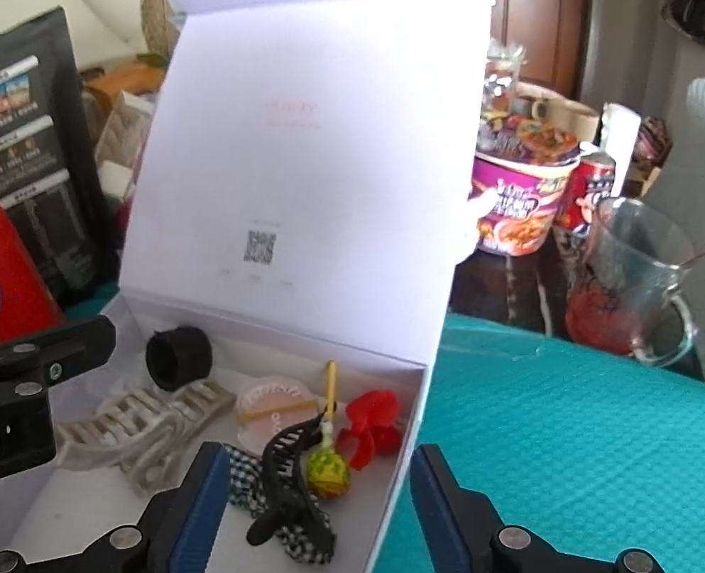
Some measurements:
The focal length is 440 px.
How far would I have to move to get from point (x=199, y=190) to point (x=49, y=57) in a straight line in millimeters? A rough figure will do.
178 mm

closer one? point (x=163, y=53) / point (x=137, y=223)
point (x=137, y=223)

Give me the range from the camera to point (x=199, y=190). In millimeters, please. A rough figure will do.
262 mm

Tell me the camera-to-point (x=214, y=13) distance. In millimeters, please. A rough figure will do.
268 mm

